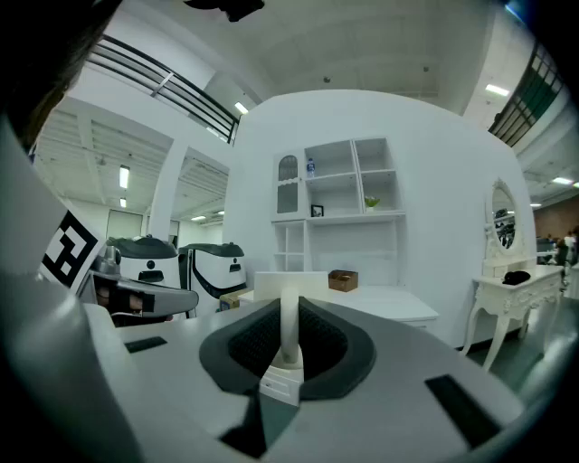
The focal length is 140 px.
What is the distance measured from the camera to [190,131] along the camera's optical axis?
1394 mm

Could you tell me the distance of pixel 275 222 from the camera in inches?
43.08

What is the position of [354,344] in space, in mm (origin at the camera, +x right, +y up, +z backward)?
(27, -47, -44)

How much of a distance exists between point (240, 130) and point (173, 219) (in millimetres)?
5555

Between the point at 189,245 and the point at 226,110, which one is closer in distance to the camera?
the point at 189,245

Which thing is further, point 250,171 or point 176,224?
point 176,224

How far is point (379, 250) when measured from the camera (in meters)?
1.00

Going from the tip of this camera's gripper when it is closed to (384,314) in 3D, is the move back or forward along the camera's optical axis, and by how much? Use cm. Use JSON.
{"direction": "forward", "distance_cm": 35.6}

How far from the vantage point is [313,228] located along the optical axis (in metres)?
1.21

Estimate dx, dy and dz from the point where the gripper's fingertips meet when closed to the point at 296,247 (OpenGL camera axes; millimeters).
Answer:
(67, -107, -1168)

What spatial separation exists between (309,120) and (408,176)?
1299 millimetres

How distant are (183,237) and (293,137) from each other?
644.5 cm

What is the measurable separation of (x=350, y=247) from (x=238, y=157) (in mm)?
2067

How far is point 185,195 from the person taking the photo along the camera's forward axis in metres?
3.27

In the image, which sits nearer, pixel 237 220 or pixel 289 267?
pixel 289 267

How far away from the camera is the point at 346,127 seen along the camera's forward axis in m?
1.21

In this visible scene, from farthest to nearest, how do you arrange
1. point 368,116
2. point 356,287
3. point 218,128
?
1. point 218,128
2. point 368,116
3. point 356,287

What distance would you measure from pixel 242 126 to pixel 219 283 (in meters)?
2.64

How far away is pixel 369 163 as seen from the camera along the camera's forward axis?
1.07 metres

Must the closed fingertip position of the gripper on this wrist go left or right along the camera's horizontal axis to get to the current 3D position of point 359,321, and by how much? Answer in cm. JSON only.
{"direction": "right", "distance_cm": 4.4}

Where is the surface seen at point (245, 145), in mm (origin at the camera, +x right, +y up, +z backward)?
(-713, 1374, -1939)

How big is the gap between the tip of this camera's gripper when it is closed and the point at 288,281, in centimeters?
1.3

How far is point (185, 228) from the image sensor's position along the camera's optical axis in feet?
18.04

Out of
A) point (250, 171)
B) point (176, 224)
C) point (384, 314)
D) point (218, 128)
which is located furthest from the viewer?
point (176, 224)

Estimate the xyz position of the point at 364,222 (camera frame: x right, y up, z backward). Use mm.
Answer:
(629, 63, -1076)

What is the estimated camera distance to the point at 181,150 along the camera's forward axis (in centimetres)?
132.9

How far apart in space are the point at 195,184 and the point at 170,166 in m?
1.60
